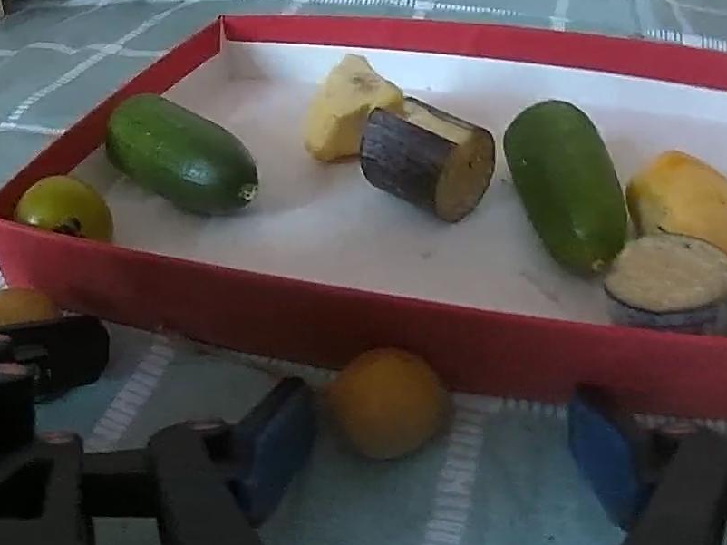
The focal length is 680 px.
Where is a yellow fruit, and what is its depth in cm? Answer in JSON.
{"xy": [388, 399], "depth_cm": 14.6}
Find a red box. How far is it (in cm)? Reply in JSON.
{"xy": [484, 350], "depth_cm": 15.9}
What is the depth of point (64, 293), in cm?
18.3
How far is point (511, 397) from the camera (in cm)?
17.0
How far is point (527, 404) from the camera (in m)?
0.17
